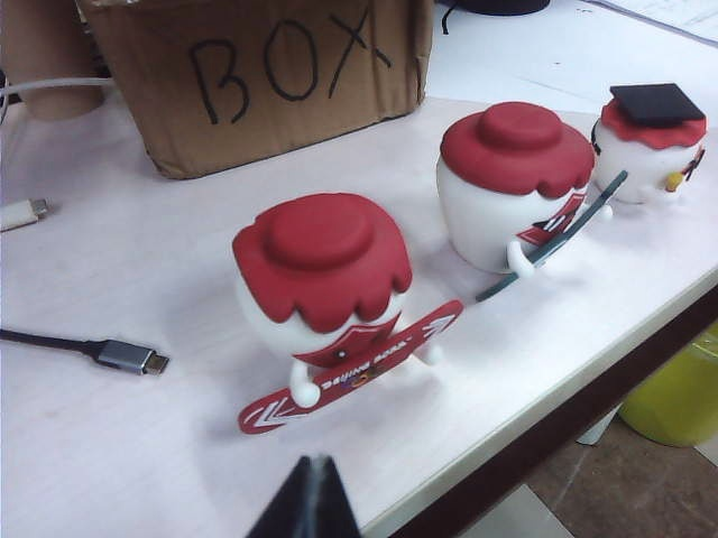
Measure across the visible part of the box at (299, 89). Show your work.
True size ≈ 19.1 cm
Endpoints: (120, 89), (422, 89)
Size in the image = 422 - 120 = 302 px
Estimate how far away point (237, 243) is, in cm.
18.4
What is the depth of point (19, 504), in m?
0.184
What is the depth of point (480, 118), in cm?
22.2
